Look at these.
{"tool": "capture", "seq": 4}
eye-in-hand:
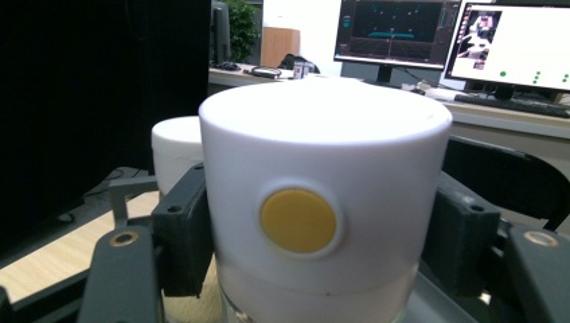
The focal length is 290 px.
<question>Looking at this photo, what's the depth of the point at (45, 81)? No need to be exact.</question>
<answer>1139 millimetres</answer>
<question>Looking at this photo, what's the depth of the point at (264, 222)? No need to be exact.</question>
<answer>62 millimetres</answer>
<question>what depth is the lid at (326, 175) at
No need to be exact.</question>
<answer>56 millimetres</answer>
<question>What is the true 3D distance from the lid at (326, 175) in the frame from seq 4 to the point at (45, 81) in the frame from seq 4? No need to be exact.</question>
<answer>1472 millimetres</answer>
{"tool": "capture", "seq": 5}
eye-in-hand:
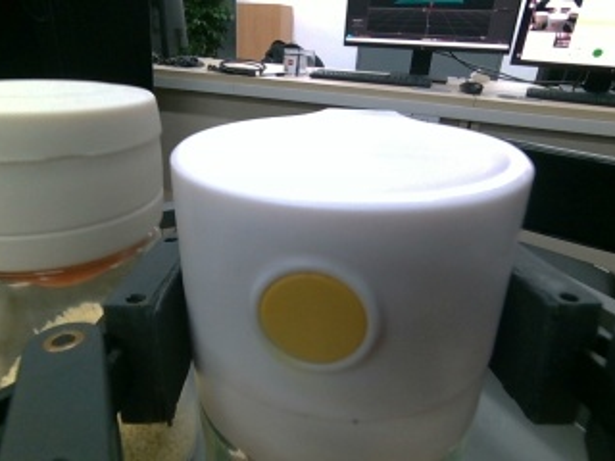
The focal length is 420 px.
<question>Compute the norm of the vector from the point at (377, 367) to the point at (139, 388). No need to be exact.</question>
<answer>42 millimetres</answer>
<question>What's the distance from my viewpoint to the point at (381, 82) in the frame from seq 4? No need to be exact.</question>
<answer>1737 millimetres</answer>
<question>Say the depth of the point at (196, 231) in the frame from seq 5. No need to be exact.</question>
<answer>66 millimetres</answer>
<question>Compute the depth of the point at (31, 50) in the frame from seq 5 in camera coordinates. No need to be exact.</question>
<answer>1272 millimetres</answer>
